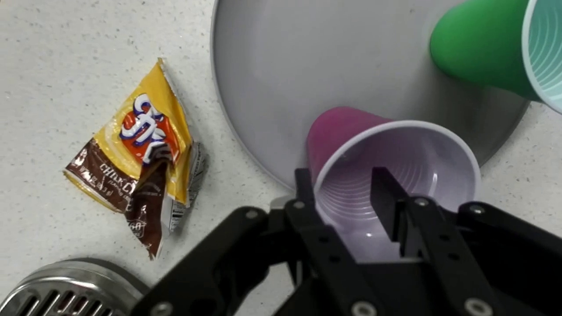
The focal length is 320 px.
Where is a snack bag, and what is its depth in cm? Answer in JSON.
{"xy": [136, 153], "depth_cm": 25.7}
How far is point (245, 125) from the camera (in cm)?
27.0
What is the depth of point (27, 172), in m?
0.286
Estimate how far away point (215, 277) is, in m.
0.090
